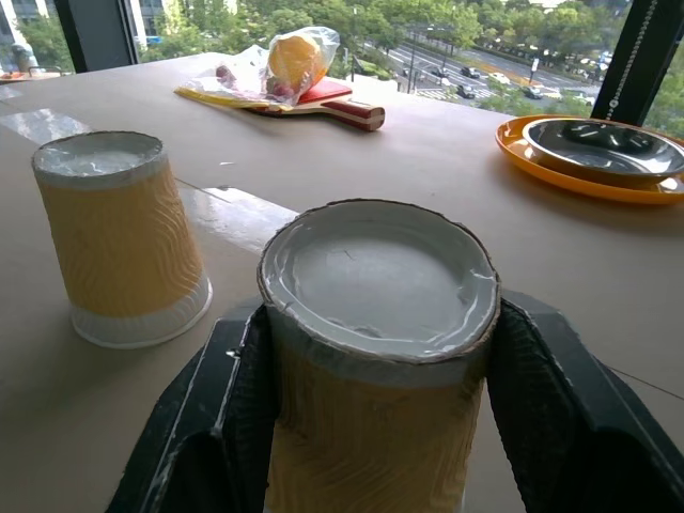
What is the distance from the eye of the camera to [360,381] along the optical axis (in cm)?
7.4

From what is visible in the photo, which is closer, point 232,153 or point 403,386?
point 403,386

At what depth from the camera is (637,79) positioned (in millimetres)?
563

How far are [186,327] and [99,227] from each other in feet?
0.191

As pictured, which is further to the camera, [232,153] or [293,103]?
[293,103]

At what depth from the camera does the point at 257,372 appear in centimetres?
7.8

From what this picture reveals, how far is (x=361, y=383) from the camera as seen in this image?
7.5 centimetres

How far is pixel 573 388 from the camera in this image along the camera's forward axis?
6.2 centimetres

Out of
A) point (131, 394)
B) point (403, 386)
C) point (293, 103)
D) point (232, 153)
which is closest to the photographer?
point (403, 386)

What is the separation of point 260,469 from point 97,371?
135 mm

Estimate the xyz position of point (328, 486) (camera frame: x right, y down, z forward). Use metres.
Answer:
(-0.001, 0.046, 0.087)

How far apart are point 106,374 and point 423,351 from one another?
0.505ft

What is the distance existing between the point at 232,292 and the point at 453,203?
0.184 metres

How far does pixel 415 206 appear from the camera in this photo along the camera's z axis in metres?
0.107

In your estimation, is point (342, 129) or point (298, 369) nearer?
point (298, 369)

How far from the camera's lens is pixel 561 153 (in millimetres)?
408

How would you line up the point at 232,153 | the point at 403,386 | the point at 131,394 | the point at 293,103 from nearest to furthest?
the point at 403,386
the point at 131,394
the point at 232,153
the point at 293,103

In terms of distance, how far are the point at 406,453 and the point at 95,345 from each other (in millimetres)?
162

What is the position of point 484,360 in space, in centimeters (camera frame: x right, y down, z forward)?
(2.9, 2.0, 8.3)

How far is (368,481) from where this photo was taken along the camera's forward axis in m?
0.085

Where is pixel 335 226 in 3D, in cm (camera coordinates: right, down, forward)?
(0.0, -0.8, 10.6)

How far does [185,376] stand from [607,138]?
18.70 inches

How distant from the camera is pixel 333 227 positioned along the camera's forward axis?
0.106 meters
